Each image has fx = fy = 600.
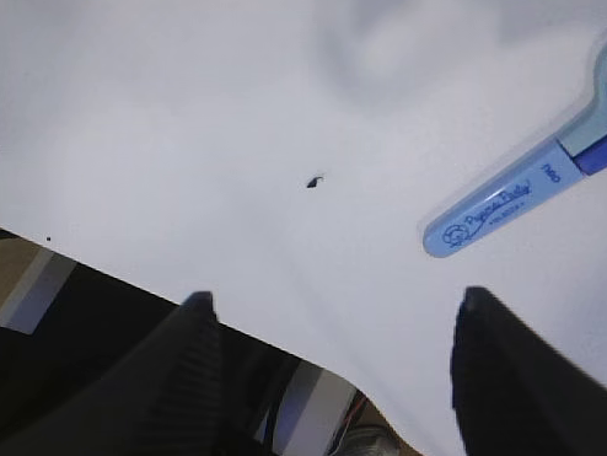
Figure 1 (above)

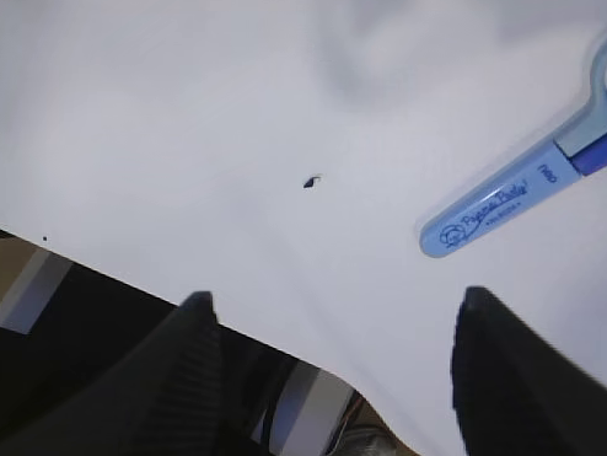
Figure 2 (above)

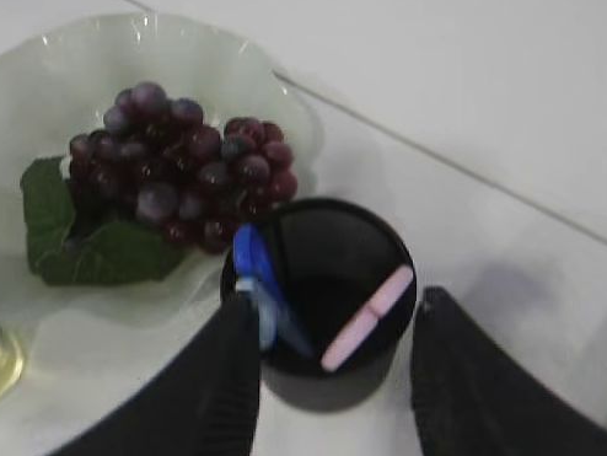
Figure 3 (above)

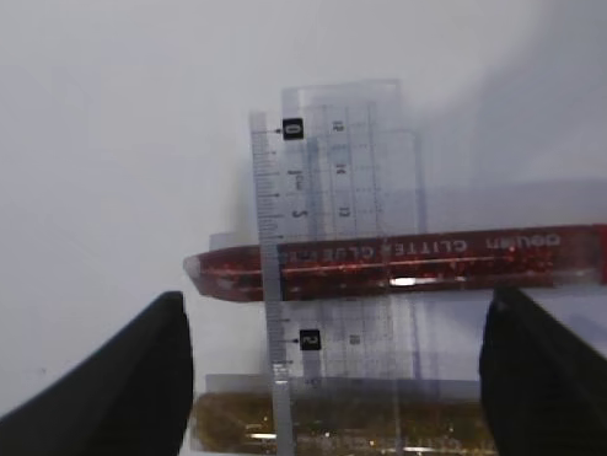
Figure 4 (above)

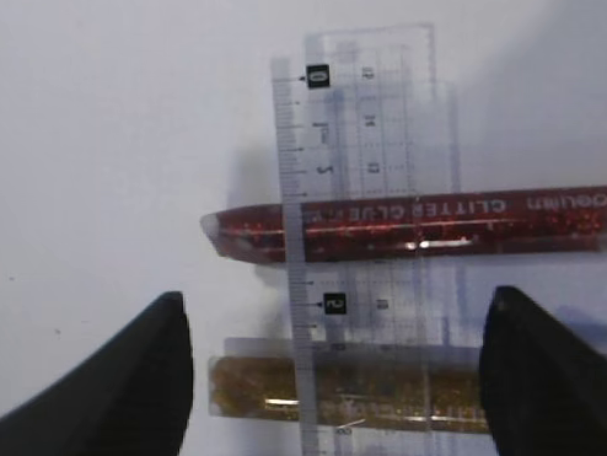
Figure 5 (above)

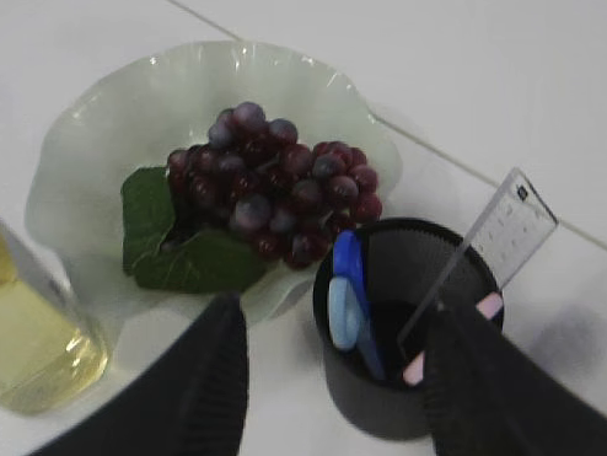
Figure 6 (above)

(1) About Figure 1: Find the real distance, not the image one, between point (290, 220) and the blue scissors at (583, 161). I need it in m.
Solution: 0.122 m
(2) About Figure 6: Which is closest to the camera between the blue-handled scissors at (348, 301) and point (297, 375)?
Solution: The blue-handled scissors at (348, 301)
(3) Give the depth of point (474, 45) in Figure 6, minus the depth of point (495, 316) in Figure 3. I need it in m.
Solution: 0.134 m
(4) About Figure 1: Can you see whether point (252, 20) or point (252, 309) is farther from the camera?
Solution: Point (252, 309)
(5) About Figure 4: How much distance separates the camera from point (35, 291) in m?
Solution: 0.178 m
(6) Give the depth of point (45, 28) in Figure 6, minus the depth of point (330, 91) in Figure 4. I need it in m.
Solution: 0.380 m
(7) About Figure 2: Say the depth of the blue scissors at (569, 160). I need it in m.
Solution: 0.217 m
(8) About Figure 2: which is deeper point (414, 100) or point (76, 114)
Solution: Point (76, 114)
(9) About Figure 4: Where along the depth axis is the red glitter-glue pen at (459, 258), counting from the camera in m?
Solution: 0.141 m
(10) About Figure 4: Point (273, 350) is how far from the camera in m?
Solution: 0.153 m
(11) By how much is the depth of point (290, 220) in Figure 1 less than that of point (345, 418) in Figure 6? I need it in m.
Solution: 0.069 m
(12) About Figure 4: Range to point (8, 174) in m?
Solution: 0.175 m
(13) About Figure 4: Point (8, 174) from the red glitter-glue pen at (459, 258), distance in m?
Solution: 0.126 m
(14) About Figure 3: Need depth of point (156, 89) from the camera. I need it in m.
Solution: 0.316 m
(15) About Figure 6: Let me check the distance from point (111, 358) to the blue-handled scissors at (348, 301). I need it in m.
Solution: 0.188 m
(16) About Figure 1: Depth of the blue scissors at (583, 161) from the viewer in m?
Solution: 0.216 m
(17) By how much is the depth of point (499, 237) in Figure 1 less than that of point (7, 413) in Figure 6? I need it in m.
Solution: 0.116 m
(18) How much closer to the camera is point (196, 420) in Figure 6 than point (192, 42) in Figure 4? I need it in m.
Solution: 0.074 m
